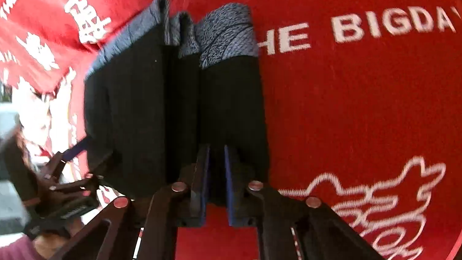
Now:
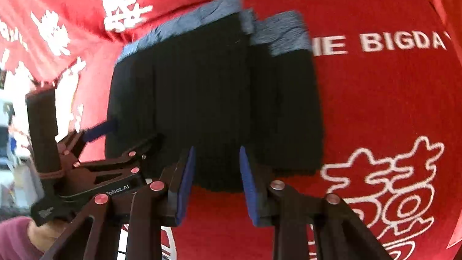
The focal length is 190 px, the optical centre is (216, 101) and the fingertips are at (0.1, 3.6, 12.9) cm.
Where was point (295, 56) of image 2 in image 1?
[225, 66]
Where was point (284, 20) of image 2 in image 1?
[221, 18]
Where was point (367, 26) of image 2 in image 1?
[343, 7]
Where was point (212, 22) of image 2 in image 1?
[137, 40]
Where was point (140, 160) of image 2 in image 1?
[96, 181]
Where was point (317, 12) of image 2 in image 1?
out of view
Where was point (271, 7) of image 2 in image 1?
out of view
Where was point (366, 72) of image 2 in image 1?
[338, 71]
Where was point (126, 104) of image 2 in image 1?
[95, 121]
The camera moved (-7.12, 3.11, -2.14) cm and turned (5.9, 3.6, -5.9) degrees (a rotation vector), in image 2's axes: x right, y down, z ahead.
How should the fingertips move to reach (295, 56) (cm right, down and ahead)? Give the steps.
Same point in image 1: (225, 66)
Lens distortion: small
Corrected for the turn = (225, 66) rotated by (-5.9, -3.6, 5.9) degrees = (216, 86)
Shift in x = 216 - 295 = -79 px
Pixels from centre = 216 - 216 = 0 px
Depth = (focal length * move right - pixels from centre * move ahead) / shift = (190 * (-7.12) - 0 * (-2.14)) / (-79) = (-1352.8 - 0) / (-79) = -1352.8 / (-79) = 17.1 cm
Right of the camera ≈ 7.7 cm
Down from the camera ≈ -4.5 cm
From the fingertips = (right, down, depth) - fingertips = (7.7, -4.5, 17.1) - (0.1, 3.6, 12.9) = (7.6, -8.1, 4.2) cm
Is that point where the fingertips would close? no
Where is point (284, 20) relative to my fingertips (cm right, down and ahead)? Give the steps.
Same point in image 1: (221, 18)
Lens distortion: too large to triangulate
Depth by eye ≈ 17.8 cm
Right of the camera ≈ 7.1 cm
Down from the camera ≈ -8.5 cm
From the fingertips = (right, down, depth) - fingertips = (7.1, -8.5, 17.8) - (0.1, 3.6, 12.9) = (7.0, -12.1, 4.9) cm
Is that point where the fingertips would close? no
